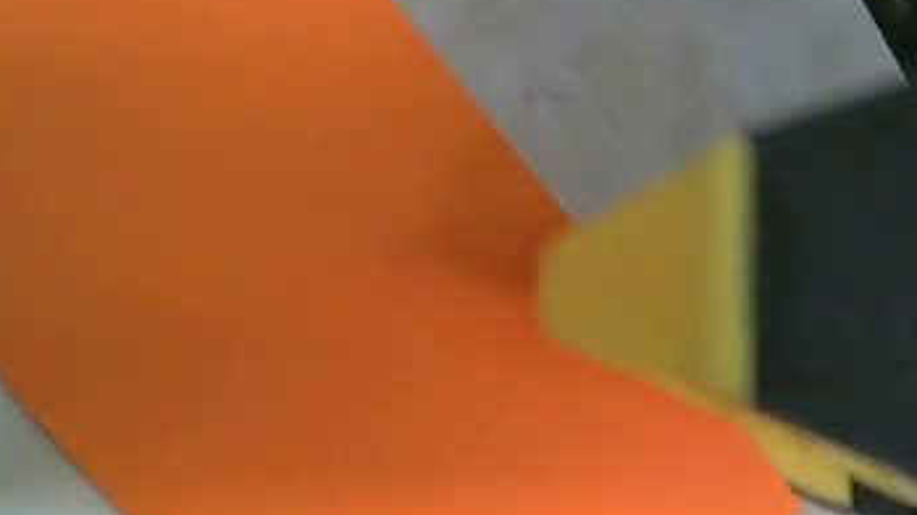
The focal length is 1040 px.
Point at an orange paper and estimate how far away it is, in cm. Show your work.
Position in the image: (82, 56)
Opposite edges: (43, 422), (459, 87)
Size in the image = sqrt((459 - 43)**2 + (422 - 87)**2) = 534 px
Physical size ~ 10.0 cm
Depth = focal length * physical size / size in the image = 1040 * 10.0 / 534 = 19.5 cm
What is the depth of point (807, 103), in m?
0.283
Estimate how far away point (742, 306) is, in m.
0.129
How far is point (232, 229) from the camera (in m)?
0.197
